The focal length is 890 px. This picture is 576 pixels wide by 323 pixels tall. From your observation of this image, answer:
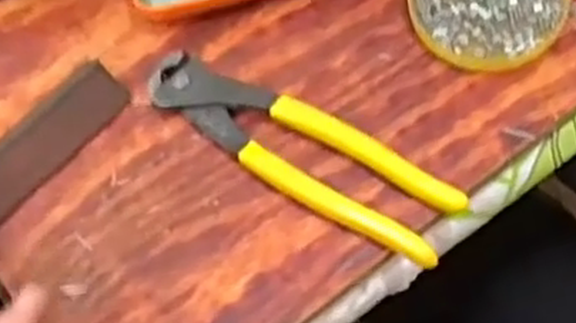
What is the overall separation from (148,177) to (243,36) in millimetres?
90

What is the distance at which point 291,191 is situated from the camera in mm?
423

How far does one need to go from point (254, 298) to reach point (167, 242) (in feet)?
0.165

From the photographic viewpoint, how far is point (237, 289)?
0.413m

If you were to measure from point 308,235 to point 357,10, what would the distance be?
0.132 m

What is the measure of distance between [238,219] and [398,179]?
7.9cm

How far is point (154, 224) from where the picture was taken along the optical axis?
0.434m

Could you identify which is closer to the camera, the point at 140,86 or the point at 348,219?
the point at 348,219

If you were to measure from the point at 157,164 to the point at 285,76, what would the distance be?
7.8 cm

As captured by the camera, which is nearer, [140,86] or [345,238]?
[345,238]

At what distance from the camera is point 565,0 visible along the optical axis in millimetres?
452

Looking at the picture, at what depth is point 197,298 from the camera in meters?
0.414

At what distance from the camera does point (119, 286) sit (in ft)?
1.390

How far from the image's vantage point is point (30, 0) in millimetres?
503

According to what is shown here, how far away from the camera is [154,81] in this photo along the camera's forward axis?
0.454 metres

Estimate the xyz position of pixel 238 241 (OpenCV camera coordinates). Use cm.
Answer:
(-2.2, 3.8, 42.6)

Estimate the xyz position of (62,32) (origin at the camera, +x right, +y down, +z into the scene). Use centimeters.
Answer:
(-11.6, -6.8, 49.2)

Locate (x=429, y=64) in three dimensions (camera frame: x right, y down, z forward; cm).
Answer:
(7.3, -5.0, 45.4)

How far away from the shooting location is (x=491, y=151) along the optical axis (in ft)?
1.410

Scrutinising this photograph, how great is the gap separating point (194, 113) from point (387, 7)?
117mm
